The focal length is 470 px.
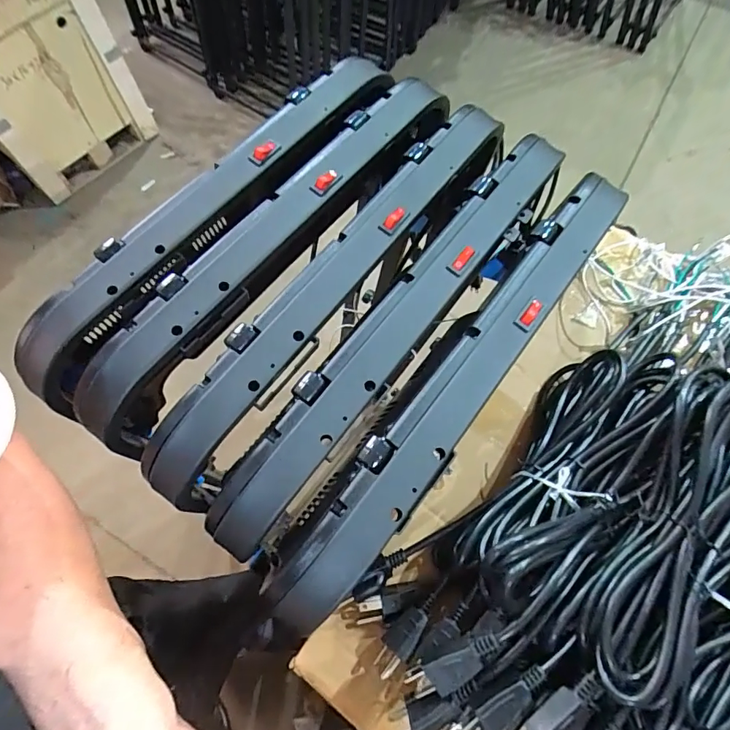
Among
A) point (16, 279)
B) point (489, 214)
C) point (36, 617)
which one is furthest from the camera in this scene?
point (16, 279)

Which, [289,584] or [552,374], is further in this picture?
[552,374]

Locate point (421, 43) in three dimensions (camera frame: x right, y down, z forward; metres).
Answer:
(0.212, -1.208, 1.763)

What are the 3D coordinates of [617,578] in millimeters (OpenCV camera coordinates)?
(168, 142, 312)

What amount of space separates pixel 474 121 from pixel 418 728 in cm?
48.9

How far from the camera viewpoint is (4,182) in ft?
5.867

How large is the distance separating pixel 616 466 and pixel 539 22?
2185 mm

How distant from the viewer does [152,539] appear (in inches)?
50.40

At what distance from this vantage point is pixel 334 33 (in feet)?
6.731

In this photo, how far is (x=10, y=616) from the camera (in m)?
0.298

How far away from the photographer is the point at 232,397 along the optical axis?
0.341m

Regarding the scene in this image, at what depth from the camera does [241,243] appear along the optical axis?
0.389 meters

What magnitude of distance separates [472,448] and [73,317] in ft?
1.183

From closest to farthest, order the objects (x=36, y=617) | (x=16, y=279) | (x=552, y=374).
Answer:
(x=36, y=617), (x=552, y=374), (x=16, y=279)

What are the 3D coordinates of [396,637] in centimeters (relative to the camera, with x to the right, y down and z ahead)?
(2.3, 20.4, 35.1)

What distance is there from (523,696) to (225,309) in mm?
340

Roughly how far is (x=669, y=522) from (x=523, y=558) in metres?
0.107

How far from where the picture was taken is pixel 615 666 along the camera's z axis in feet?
0.945

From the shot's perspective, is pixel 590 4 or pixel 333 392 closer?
pixel 333 392

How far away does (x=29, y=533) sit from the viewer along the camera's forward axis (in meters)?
0.312

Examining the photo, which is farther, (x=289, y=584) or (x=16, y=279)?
(x=16, y=279)

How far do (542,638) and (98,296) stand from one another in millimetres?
412

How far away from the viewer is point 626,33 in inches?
72.07
